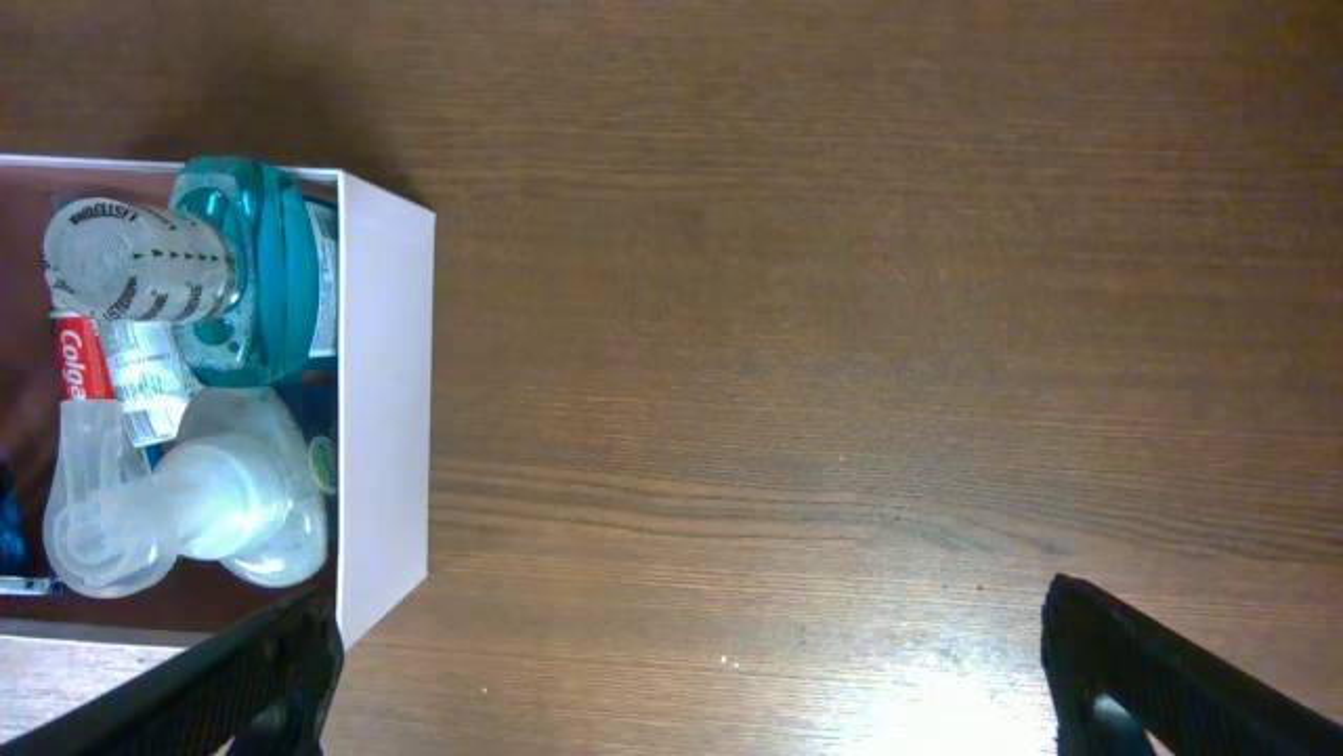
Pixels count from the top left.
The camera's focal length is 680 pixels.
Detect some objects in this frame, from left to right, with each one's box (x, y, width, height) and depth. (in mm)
- white storage box: [0, 155, 434, 492], 292 mm
- teal mouthwash bottle: [44, 158, 294, 228], 214 mm
- red toothpaste tube: [55, 315, 60, 84], 334 mm

